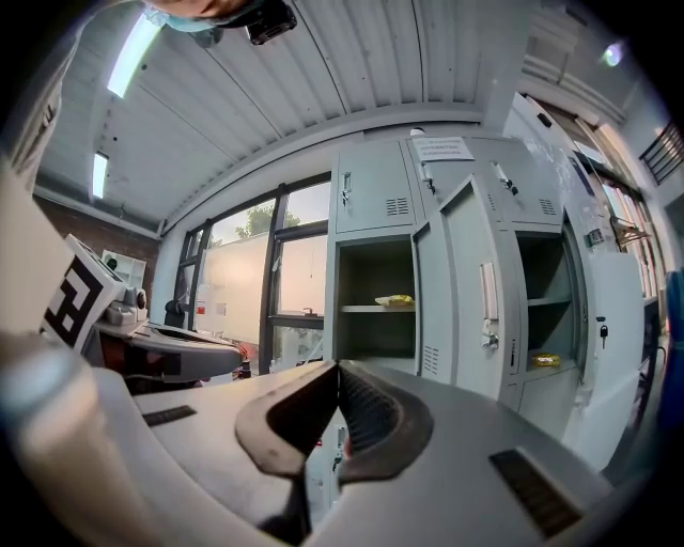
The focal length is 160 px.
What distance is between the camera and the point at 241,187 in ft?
5.573

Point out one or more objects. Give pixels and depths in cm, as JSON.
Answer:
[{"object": "packet", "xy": [392, 300], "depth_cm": 45.2}]

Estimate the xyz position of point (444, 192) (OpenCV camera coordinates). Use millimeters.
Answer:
(327, -270, 434)

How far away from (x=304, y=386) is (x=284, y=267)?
1.513m

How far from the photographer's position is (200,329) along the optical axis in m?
0.961

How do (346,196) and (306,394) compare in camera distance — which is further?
(346,196)

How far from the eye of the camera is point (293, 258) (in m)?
1.464

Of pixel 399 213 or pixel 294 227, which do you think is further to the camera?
pixel 294 227

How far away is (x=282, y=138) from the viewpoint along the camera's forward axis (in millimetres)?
1395

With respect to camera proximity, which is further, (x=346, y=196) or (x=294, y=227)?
(x=294, y=227)

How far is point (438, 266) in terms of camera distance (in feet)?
1.048

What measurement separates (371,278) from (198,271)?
8.697 ft

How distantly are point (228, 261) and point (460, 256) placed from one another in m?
2.322

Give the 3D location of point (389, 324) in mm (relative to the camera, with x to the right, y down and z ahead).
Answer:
(240, 241, 783)

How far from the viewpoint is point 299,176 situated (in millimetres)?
1637

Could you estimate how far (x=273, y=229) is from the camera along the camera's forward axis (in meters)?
1.539

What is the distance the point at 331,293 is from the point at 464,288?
0.348m

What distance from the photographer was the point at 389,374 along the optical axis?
74 mm
